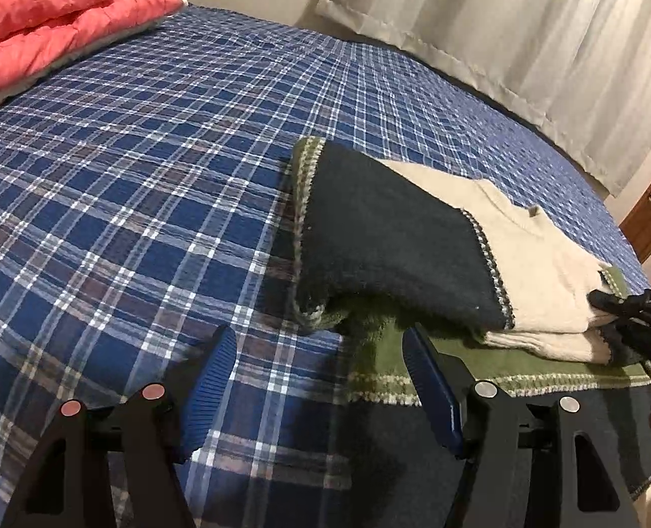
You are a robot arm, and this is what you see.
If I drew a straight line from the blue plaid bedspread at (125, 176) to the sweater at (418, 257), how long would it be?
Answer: 19.1 centimeters
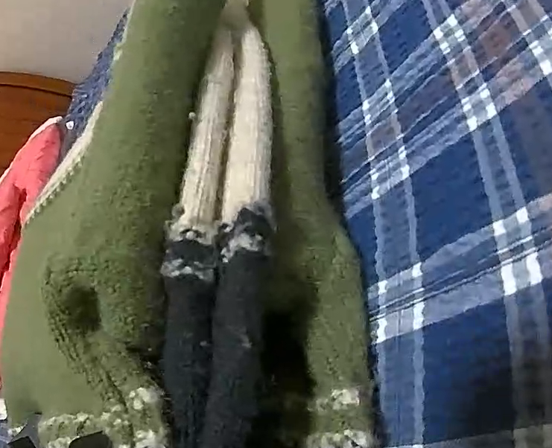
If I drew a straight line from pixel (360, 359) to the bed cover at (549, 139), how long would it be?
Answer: 6.9 centimeters
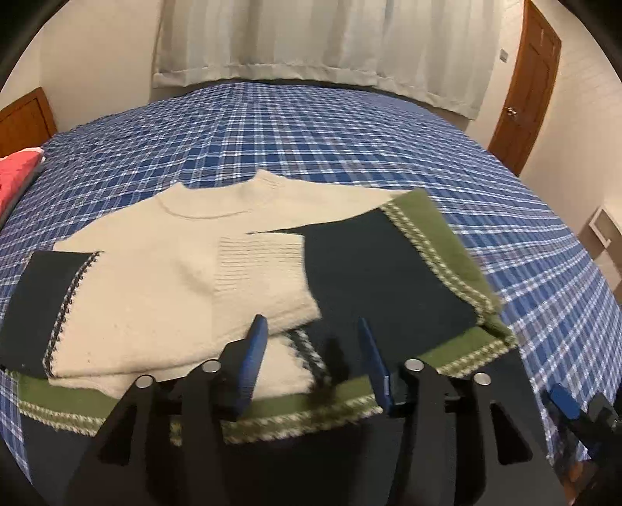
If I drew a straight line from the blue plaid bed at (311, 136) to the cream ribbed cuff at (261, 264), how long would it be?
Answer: 32.3 centimeters
